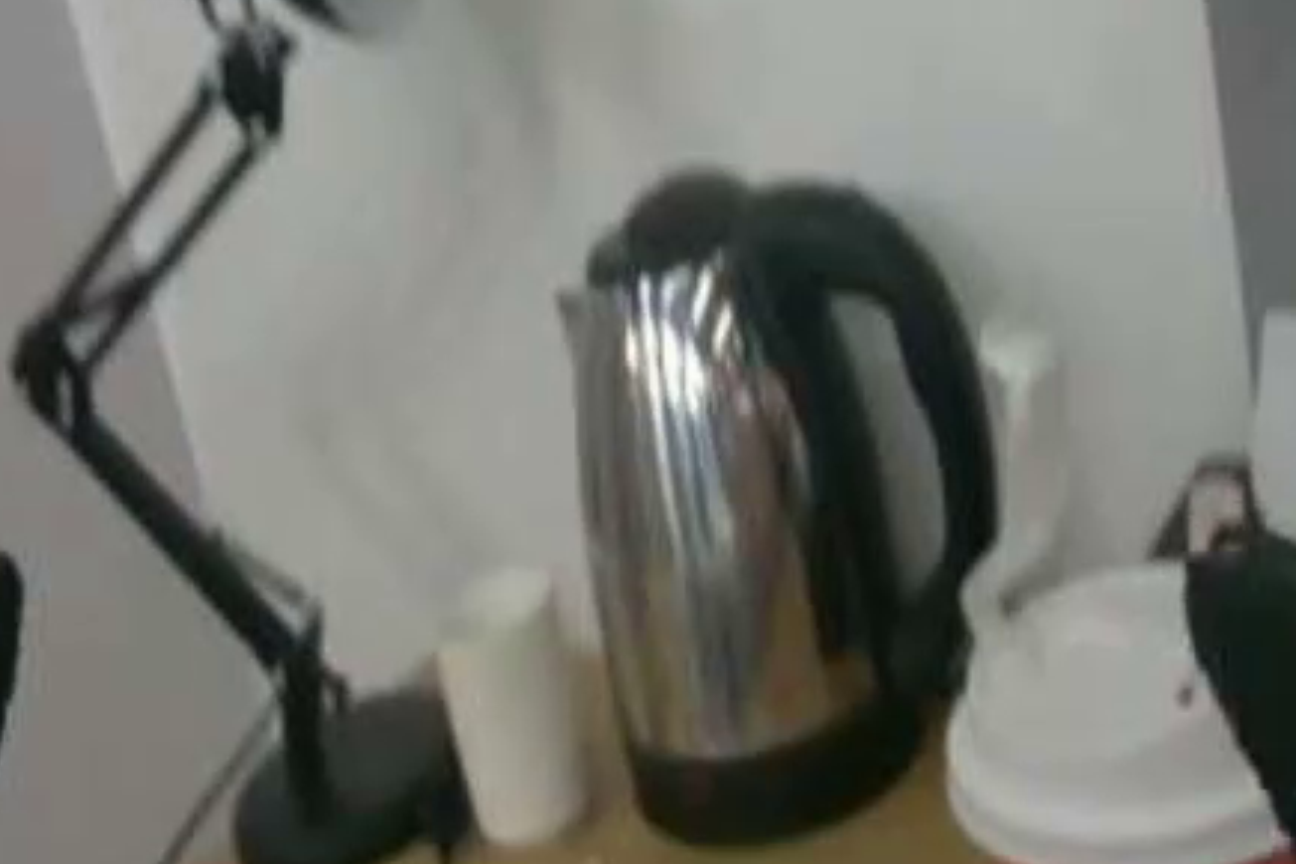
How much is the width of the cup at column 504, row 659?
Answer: about 6.7 cm
